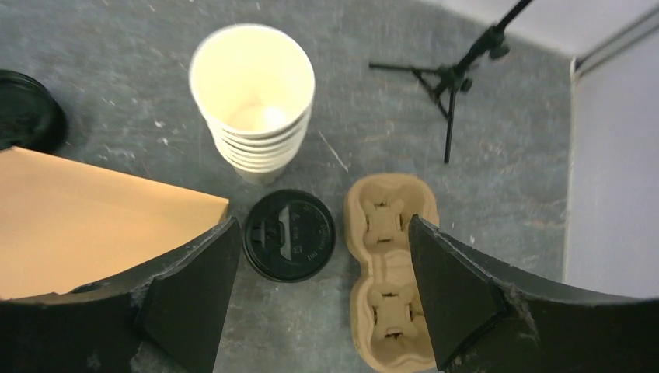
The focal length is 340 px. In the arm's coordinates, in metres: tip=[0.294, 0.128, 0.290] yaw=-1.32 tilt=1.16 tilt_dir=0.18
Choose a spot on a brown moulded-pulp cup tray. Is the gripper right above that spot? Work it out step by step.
Brown moulded-pulp cup tray: pixel (388, 197)
Spot straight below the gripper: (297, 253)
Gap right in the picture ~ 0.113 m
Gap up in the picture ~ 0.073 m
Picture right, in the arm's axes = (cos(yaw), sin(yaw)) = (cos(-1.32), sin(-1.32)) = (0.248, -0.969)
Picture up, in the arm's axes = (-sin(yaw), cos(yaw)) = (0.969, 0.248)
Move = gap right * picture right + gap up * picture up = 0.113 * (0.248, -0.969) + 0.073 * (0.969, 0.248) = (0.099, -0.091) m
Goal = tip + move = (0.294, 0.128) + (0.099, -0.091) = (0.393, 0.037) m
Distance to move = sqrt(0.099**2 + (-0.091)**2) = 0.134 m
Lined up (within 0.02 m)? 0.134 >= 0.02, so no
